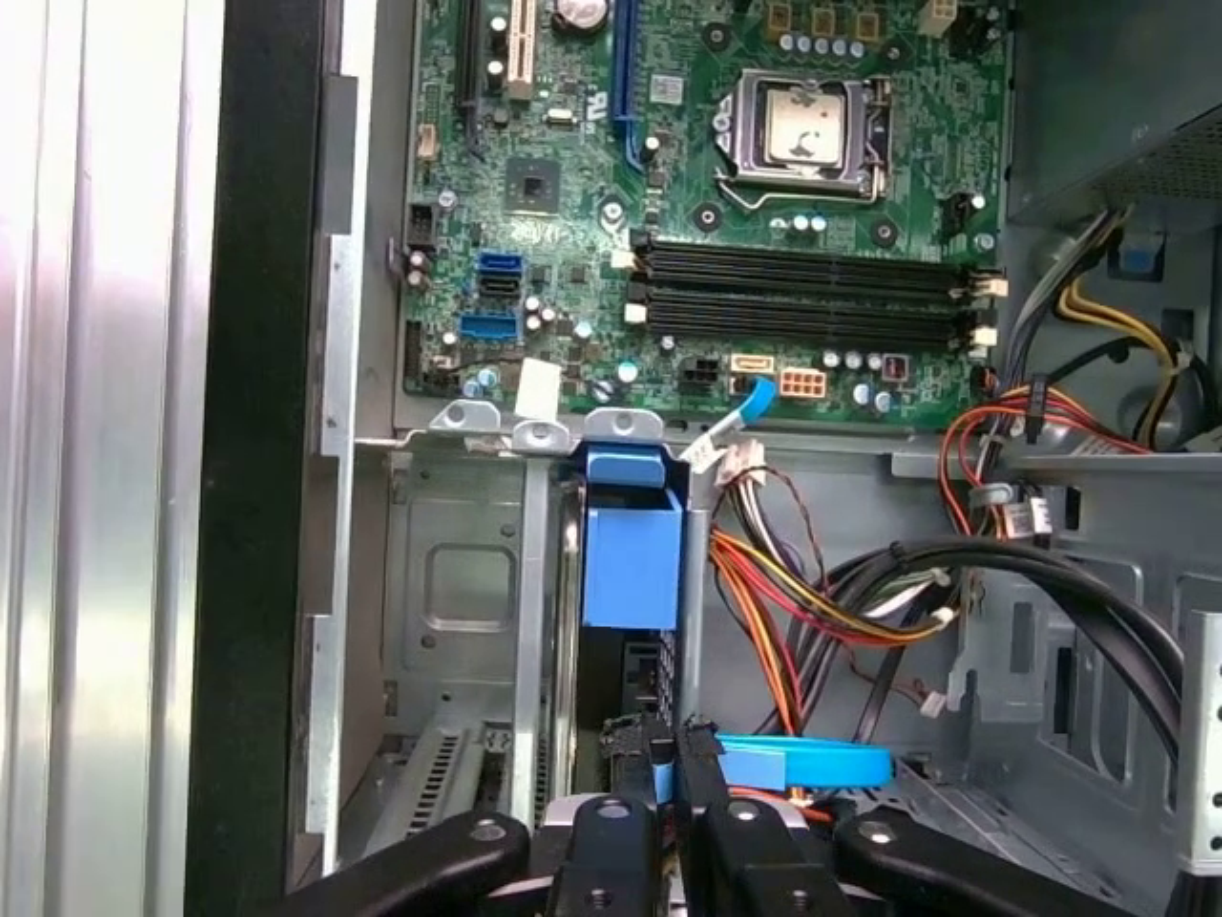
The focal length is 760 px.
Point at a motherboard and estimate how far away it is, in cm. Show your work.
Position in the image: (676, 201)
Endpoints: (406, 205), (998, 216)
Size in the image = √((998 − 406)² + (216 − 205)²) = 592 px
Physical size ≈ 25.0 cm
Depth = focal length × physical size ÷ size in the image = 760 × 25.0 ÷ 592 = 32.1 cm
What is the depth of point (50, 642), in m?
0.310
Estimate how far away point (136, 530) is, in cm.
31.3
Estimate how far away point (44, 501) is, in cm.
31.0
